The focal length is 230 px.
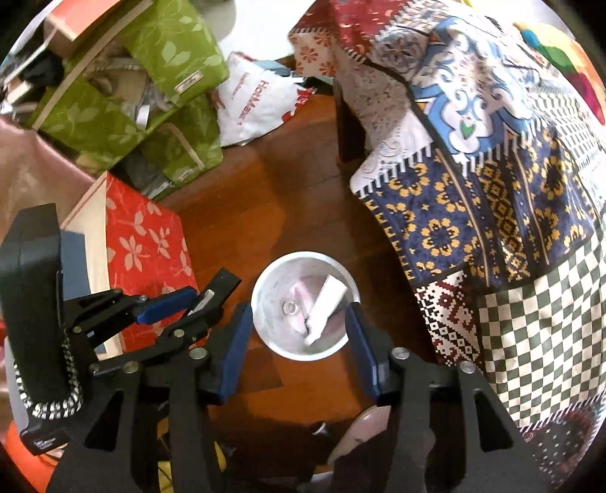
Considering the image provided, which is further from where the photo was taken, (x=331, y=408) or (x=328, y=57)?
(x=331, y=408)

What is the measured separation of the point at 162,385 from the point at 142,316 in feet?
0.330

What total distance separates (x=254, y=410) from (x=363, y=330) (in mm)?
611

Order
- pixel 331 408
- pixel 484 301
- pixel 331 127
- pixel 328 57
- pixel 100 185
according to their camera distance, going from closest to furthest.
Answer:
pixel 484 301 → pixel 328 57 → pixel 100 185 → pixel 331 408 → pixel 331 127

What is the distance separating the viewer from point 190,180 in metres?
0.722

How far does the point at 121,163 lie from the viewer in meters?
0.537

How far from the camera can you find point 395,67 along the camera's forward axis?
18.0cm

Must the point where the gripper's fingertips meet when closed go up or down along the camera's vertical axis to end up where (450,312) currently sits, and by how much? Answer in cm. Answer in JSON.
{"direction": "down", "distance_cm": 3.3}

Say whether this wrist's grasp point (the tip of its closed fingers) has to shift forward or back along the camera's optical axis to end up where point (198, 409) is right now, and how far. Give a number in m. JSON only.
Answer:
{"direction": "back", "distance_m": 0.078}

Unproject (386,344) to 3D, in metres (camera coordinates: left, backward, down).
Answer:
(-0.036, -0.082, 0.037)

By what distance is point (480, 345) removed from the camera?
17.2cm

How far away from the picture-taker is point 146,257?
0.452 metres

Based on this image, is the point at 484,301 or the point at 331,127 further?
the point at 331,127

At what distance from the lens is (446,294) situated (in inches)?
8.55

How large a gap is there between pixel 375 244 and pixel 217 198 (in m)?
0.483

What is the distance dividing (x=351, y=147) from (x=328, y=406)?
0.672 metres

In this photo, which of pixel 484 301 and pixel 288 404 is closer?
pixel 484 301

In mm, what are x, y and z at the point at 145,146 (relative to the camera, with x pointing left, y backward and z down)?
(418, -505, -288)

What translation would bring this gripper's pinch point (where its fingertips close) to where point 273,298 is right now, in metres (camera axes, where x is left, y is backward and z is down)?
(0.048, -0.350, 0.063)

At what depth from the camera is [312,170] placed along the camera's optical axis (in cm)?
65.3

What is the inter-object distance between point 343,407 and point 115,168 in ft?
3.057

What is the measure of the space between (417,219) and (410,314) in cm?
38.9

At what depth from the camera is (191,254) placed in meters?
0.665

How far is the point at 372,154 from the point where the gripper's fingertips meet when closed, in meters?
0.166

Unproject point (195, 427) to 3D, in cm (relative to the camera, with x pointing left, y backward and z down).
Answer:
(2.6, -4.4, 4.6)

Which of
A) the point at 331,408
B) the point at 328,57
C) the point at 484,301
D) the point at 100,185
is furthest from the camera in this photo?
the point at 331,408

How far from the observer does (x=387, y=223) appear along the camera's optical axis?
236 mm
